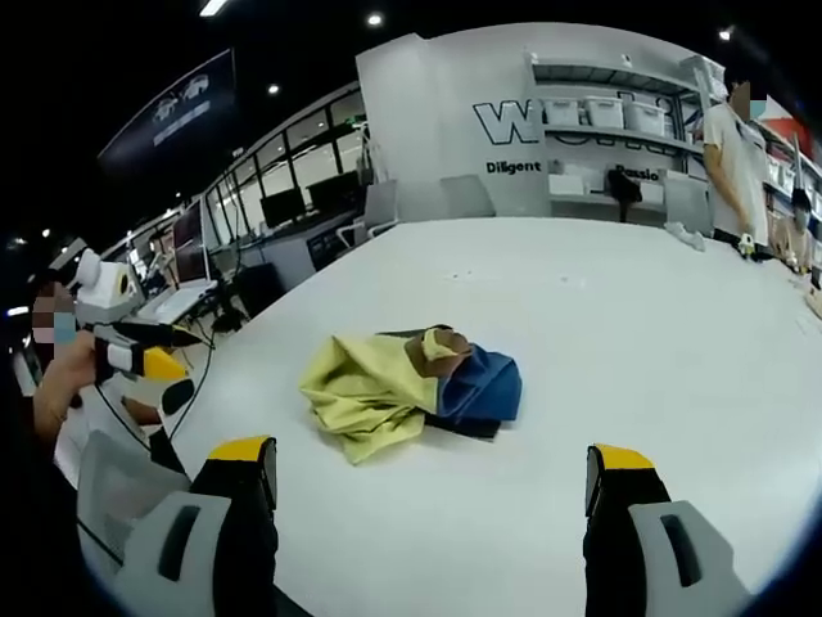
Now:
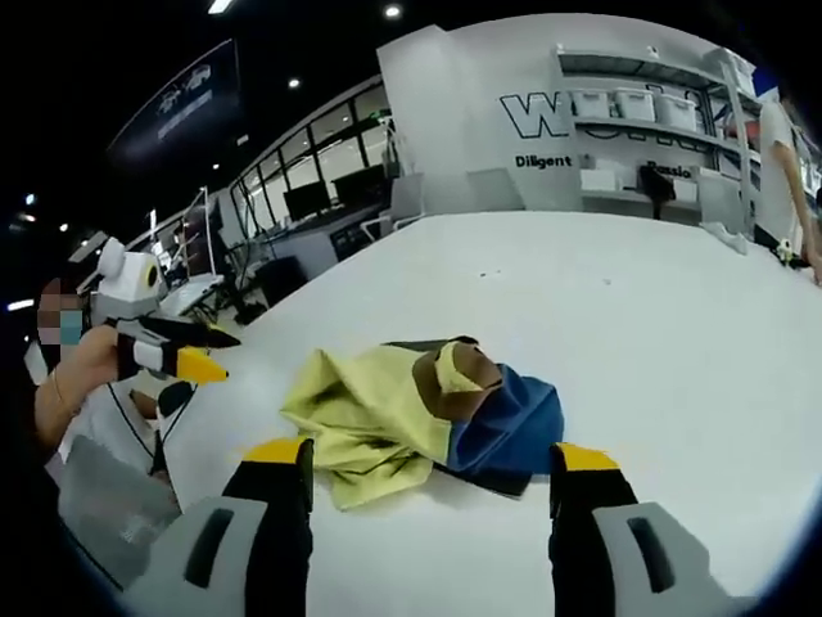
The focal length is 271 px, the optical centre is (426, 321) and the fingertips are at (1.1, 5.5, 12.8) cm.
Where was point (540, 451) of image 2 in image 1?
[504, 403]
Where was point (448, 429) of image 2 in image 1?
[436, 385]
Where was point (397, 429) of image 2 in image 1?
[399, 388]
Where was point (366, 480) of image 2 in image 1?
[374, 435]
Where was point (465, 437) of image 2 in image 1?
[448, 389]
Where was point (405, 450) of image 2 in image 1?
[401, 410]
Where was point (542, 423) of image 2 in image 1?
[505, 384]
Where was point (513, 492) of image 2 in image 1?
[487, 435]
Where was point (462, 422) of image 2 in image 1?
[445, 377]
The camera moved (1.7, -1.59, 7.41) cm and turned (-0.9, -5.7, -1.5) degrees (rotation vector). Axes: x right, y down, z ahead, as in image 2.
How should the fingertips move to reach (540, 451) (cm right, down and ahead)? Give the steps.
Same point in image 1: (504, 403)
Lens distortion: too large to triangulate
Estimated depth ~ 16.9 cm
Right of the camera ~ 8.3 cm
Down from the camera ~ 9.5 cm
From the fingertips = (right, down, depth) - fingertips = (8.3, 9.5, 16.9) - (1.1, 5.5, 12.8) = (7.2, 4.0, 4.1) cm
Between the fingers? no
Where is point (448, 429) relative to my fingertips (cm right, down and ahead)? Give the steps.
Same point in image 1: (436, 385)
Lens distortion: too large to triangulate
Estimated depth ~ 16.3 cm
Right of the camera ~ 1.4 cm
Down from the camera ~ 7.0 cm
From the fingertips = (right, down, depth) - fingertips = (1.4, 7.0, 16.3) - (1.1, 5.5, 12.8) = (0.3, 1.5, 3.5) cm
Between the fingers? no
